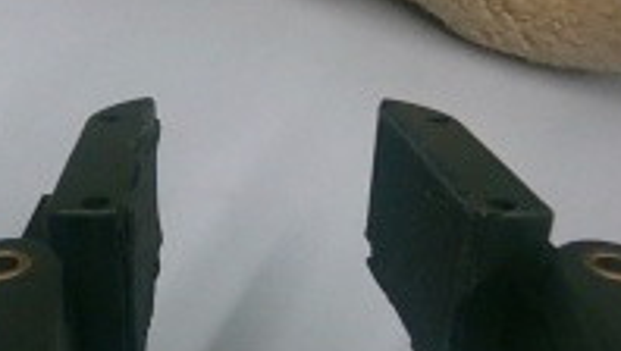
Question: Relative to the camera, is point <312, 70> nearer than point <393, 261>? Return JSON.
Answer: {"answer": false}

Question: Going by depth from the camera, is point <550, 336> the nearer one relative to point <346, 208>? Return JSON.
Answer: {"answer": true}

Question: Depth estimate for point <588, 123>, please. Answer in millimeters. Return JSON.
Answer: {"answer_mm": 214}

Question: Determine whether point <569, 224> is positioned at a distance of less than 400 mm from the camera. Return JSON.
Answer: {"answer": true}

Question: Distance between point <61, 126> and point <550, 336> please
Answer in millimeters. Return JSON.
Answer: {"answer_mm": 127}

Question: Checking: how far is point <61, 126> from my camera right now? Answer in millimeters. Return JSON.
Answer: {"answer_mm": 164}

Question: Could you work out the distance between point <346, 208> and point <569, 224>? Answer in millimeters. Return JSON.
Answer: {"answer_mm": 61}

Question: Point <393, 261> and point <588, 123>: distance? Answer in millimeters. Return JSON.
Answer: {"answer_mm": 135}

